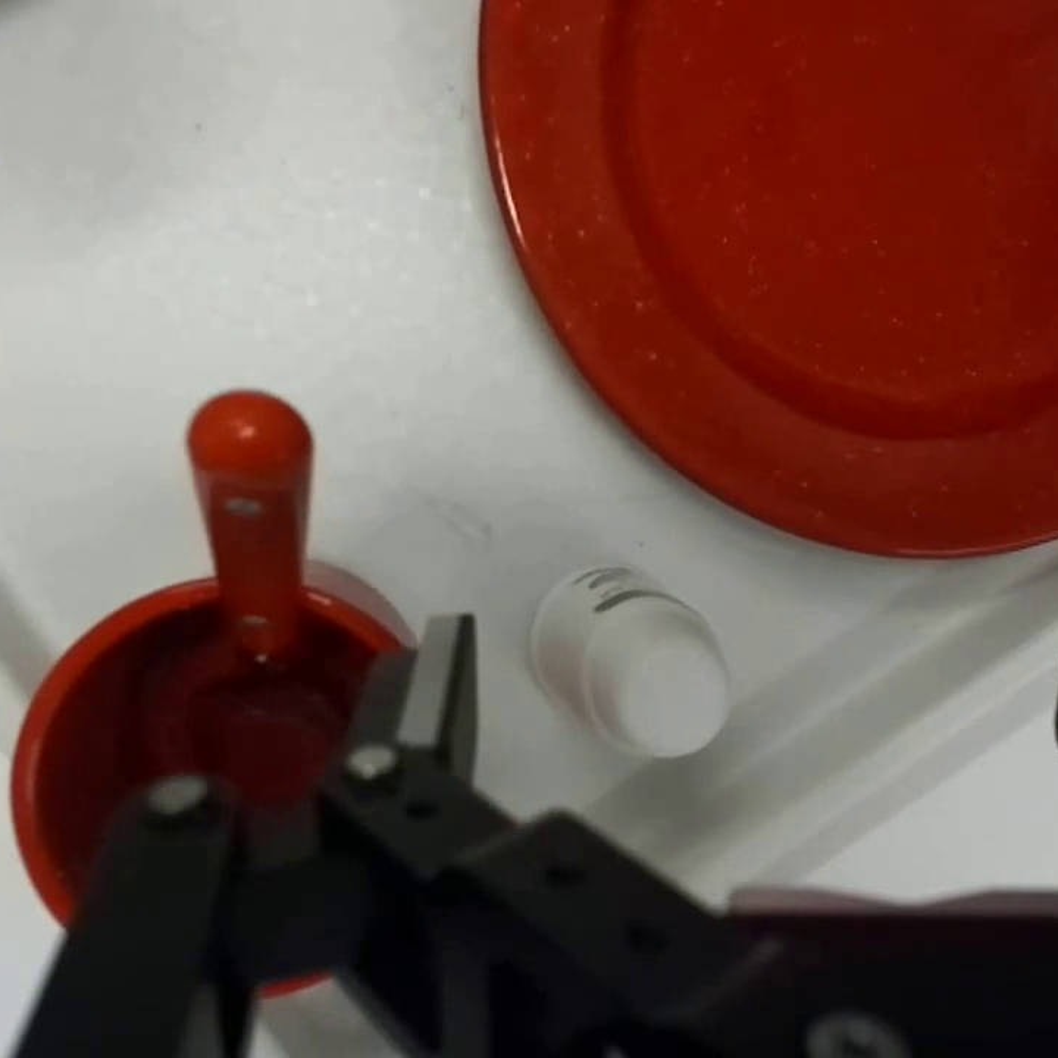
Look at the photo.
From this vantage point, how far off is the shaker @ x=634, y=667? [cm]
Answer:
25.4 cm.
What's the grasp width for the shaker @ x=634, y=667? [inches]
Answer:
1.5 in wide.
